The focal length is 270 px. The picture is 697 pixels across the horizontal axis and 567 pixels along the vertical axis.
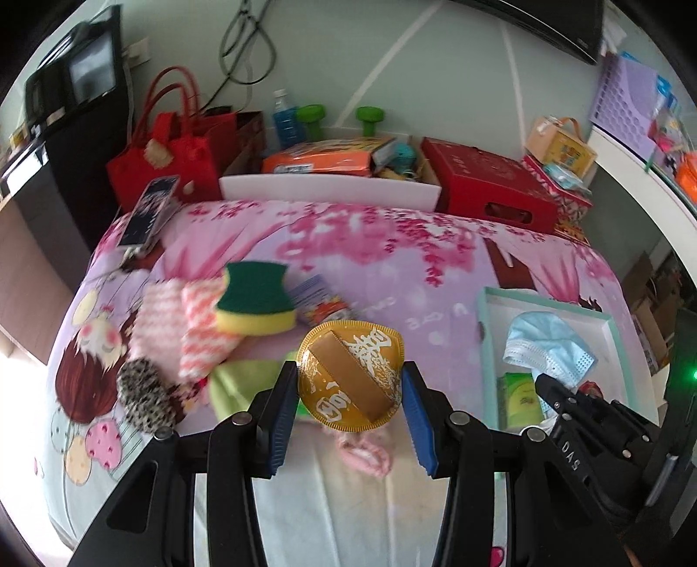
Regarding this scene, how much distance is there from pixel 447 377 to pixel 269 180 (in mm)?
414

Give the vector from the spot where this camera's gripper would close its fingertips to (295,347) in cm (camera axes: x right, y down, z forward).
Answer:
(-5.3, 1.4, 14.0)

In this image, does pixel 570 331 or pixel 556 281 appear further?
pixel 556 281

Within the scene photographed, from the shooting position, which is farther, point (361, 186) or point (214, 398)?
point (361, 186)

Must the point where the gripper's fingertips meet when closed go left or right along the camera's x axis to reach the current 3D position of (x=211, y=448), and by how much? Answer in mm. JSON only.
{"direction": "left", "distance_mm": 37}

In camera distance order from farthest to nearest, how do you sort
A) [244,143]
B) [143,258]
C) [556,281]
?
[244,143]
[556,281]
[143,258]

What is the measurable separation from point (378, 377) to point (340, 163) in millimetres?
415

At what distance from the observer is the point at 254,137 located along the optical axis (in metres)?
0.548

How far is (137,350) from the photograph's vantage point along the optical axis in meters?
0.232

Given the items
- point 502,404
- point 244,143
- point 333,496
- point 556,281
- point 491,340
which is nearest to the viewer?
point 333,496

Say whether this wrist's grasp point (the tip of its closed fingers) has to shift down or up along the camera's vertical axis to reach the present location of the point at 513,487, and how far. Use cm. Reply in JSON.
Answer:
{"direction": "down", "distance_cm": 1.9}

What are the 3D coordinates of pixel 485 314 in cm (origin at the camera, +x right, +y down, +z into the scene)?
(16.4, 1.6, 28.9)

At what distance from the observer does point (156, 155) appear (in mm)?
367

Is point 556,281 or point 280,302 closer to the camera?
point 280,302

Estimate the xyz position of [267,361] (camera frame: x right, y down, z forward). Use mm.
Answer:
(-77, 58, 245)

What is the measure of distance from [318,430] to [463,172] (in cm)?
54.1

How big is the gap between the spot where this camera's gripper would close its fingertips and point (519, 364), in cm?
13.6

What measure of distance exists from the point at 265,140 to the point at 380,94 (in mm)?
331

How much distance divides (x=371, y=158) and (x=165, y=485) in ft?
1.547

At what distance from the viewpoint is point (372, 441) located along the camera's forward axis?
20.0cm

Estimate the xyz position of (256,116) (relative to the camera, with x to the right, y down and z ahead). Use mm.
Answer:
(-231, -468, 538)

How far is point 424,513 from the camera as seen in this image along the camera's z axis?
0.178 m

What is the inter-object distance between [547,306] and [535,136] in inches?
23.69

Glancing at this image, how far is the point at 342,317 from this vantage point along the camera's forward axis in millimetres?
273

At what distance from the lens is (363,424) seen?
10.6 cm

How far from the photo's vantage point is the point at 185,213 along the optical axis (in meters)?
0.404

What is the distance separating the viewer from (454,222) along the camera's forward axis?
16.99 inches
